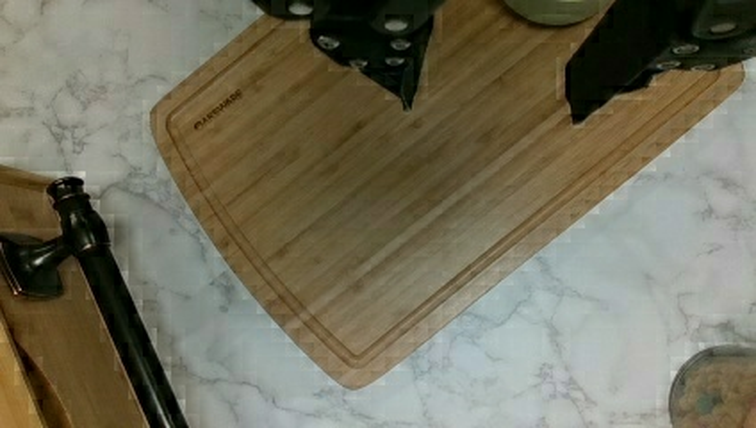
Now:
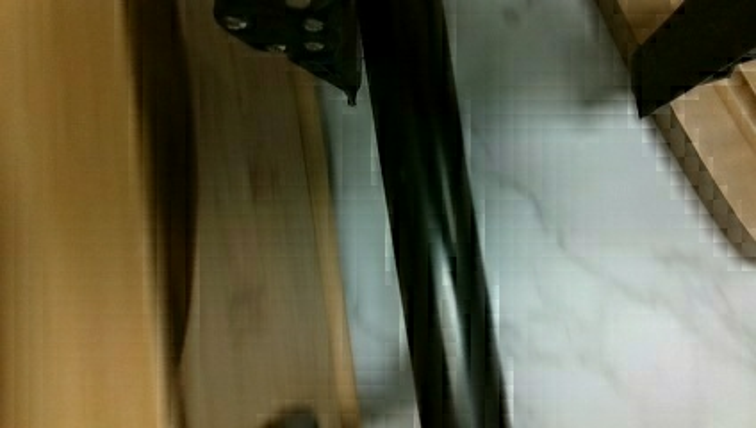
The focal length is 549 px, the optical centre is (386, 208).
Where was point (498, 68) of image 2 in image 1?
[224, 331]
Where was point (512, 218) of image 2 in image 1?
[250, 399]
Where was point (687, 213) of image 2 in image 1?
[321, 371]
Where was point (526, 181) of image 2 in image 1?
[251, 379]
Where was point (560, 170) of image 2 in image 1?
[264, 369]
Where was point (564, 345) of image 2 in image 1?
out of view
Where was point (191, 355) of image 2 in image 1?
out of view
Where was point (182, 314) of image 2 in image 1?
out of view
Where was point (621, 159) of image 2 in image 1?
[287, 356]
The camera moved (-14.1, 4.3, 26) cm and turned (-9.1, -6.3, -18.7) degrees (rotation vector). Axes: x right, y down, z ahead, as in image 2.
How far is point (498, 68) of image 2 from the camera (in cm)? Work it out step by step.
In image 1: (224, 331)
Lens distortion: small
Corrected for the turn = (224, 331) rotated by (9.1, 6.3, 18.7) degrees = (273, 195)
Shift in x = 273 - 498 = -225 px
Pixels from centre = 273 - 386 = -113 px
Depth = (focal length * move right - pixels from centre * move ahead) / shift = (549 * (-14.1) - (-113) * 26) / (-225) = (-7740.9 - (-2938)) / (-225) = -4802.9 / (-225) = 21.3 cm
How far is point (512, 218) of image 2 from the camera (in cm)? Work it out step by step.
In image 1: (250, 399)
Lens distortion: small
Corrected for the turn = (250, 399) rotated by (9.1, 6.3, 18.7) degrees = (278, 263)
Shift in x = 278 - 512 = -234 px
Pixels from centre = 278 - 386 = -108 px
Depth = (focal length * move right - pixels from centre * move ahead) / shift = (549 * (-14.1) - (-108) * 26) / (-234) = (-7740.9 - (-2808)) / (-234) = -4932.9 / (-234) = 21.1 cm
